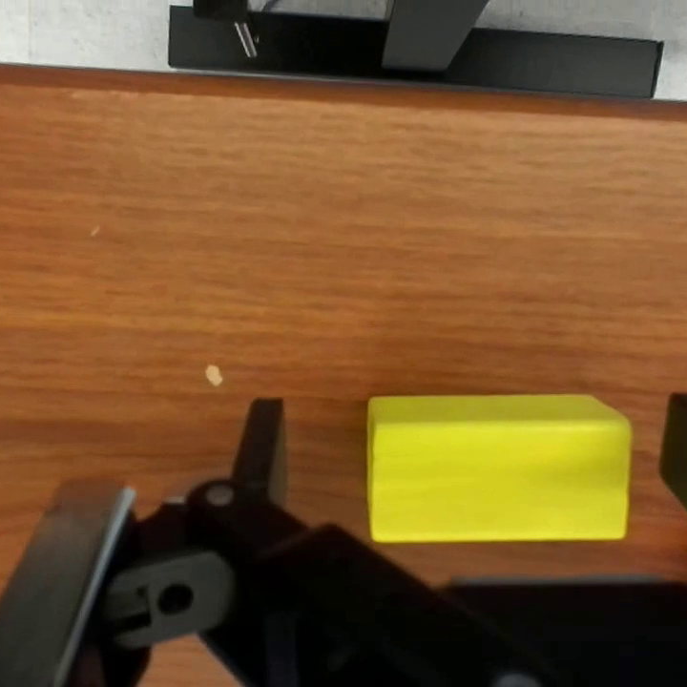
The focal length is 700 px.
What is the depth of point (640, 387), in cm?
19.3
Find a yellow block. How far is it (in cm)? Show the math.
Pixel: (497, 468)
Edges: (368, 469), (628, 466)
Size in the image = sqrt((628 - 368)^2 + (469 - 466)^2) = 260 px
Real size ≈ 6.0 cm
Distance = focal length * real size / size in the image = 700 * 6.0 / 260 = 16.2 cm
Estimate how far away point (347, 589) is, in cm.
8.5
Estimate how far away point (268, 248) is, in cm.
18.5
